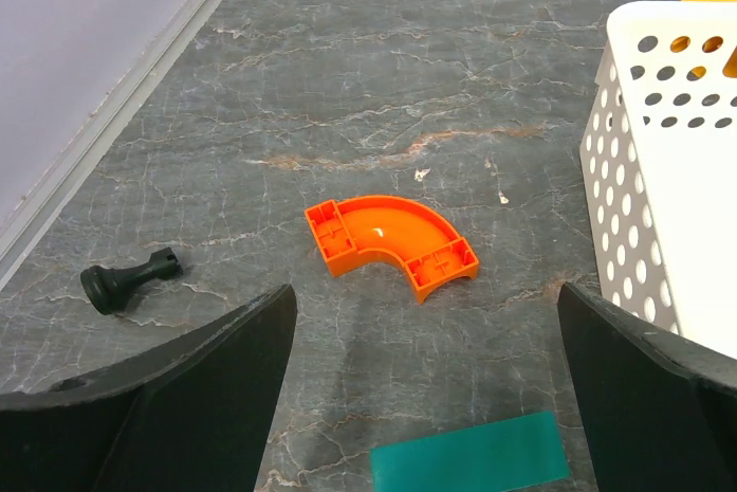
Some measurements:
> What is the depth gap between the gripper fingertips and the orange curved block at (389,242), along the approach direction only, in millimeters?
around 61 millimeters
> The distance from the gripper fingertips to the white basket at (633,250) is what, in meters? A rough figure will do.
around 0.08 meters
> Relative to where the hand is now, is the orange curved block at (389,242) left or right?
left
